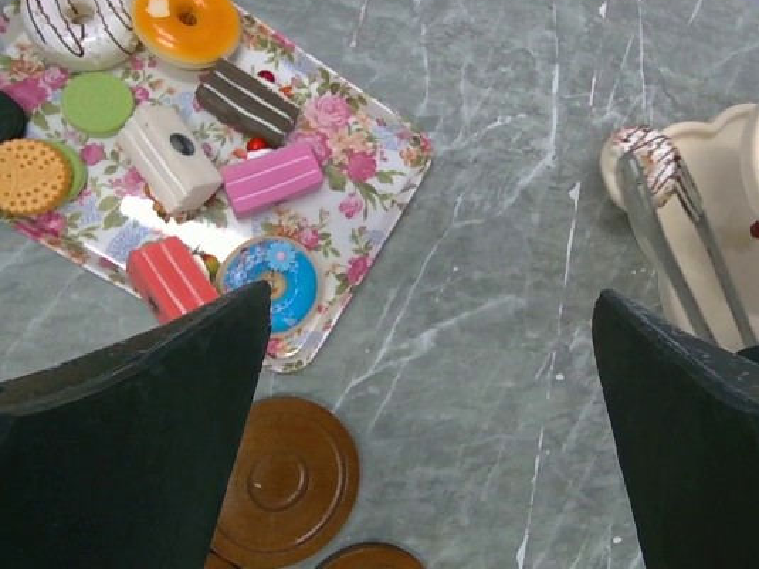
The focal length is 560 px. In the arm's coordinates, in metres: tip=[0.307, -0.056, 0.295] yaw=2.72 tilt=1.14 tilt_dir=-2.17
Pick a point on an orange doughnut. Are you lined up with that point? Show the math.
Orange doughnut: at (185, 16)
Spot straight below the gripper: (311, 336)
Gap right in the image ≈ -0.107 m
Gap up in the image ≈ 0.222 m
Image right, in the arm's axes = (cos(yaw), sin(yaw)) = (cos(2.72), sin(2.72)) = (-0.912, 0.409)
Image up, in the arm's axes = (-sin(yaw), cos(yaw)) = (-0.409, -0.912)
Move = gap right × image right + gap up × image up = -0.107 × (-0.912, 0.409) + 0.222 × (-0.409, -0.912) = (0.007, -0.246) m
New position = tip + move = (0.307, -0.056) + (0.007, -0.246) = (0.314, -0.302) m
Length of the move = √(0.007² + (-0.246)²) = 0.246 m
Lined up (within 0.02 m)? 0.246 ≥ 0.02, so no
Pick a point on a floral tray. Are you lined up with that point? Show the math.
Floral tray: at (373, 156)
Spot straight below the gripper: (311, 336)
Gap right in the image ≈ 0.039 m
Gap up in the image ≈ 0.141 m
Image right, in the arm's axes = (cos(yaw), sin(yaw)) = (cos(2.72), sin(2.72)) = (-0.912, 0.409)
Image up, in the arm's axes = (-sin(yaw), cos(yaw)) = (-0.409, -0.912)
Move = gap right × image right + gap up × image up = 0.039 × (-0.912, 0.409) + 0.141 × (-0.409, -0.912) = (-0.093, -0.113) m
New position = tip + move = (0.307, -0.056) + (-0.093, -0.113) = (0.214, -0.169) m
Length of the move = √((-0.093)² + (-0.113)²) = 0.146 m
Lined up (within 0.02 m)? 0.146 ≥ 0.02, so no
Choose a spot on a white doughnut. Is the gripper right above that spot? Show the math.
White doughnut: at (77, 19)
Spot straight below the gripper: (311, 336)
Gap right in the image ≈ -0.170 m
Gap up in the image ≈ 0.200 m
Image right, in the arm's axes = (cos(yaw), sin(yaw)) = (cos(2.72), sin(2.72)) = (-0.912, 0.409)
Image up, in the arm's axes = (-sin(yaw), cos(yaw)) = (-0.409, -0.912)
Move = gap right × image right + gap up × image up = -0.170 × (-0.912, 0.409) + 0.200 × (-0.409, -0.912) = (0.073, -0.252) m
New position = tip + move = (0.307, -0.056) + (0.073, -0.252) = (0.380, -0.308) m
Length of the move = √(0.073² + (-0.252)²) = 0.262 m
Lined up (within 0.02 m)? 0.262 ≥ 0.02, so no
